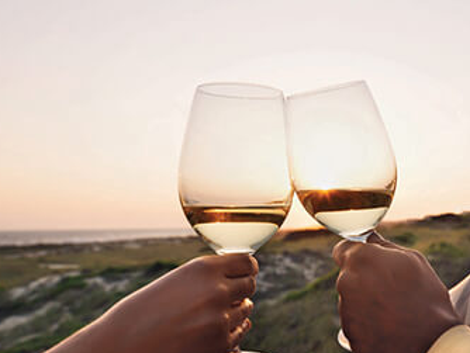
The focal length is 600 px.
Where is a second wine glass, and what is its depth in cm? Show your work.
Pixel: (339, 161)
Endpoints: (328, 87), (348, 346)
Apparent span = √((348 − 328)² + (346 − 87)²) = 260 px
Actual span ≈ 22.4 cm
Distance = focal length × actual span ÷ apparent span = 600 × 22.4 ÷ 260 = 51.7 cm
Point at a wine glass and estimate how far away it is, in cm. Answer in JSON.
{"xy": [235, 193], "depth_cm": 48.5}
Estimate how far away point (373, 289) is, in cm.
48.6
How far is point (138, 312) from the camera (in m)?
0.42
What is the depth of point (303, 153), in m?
0.52
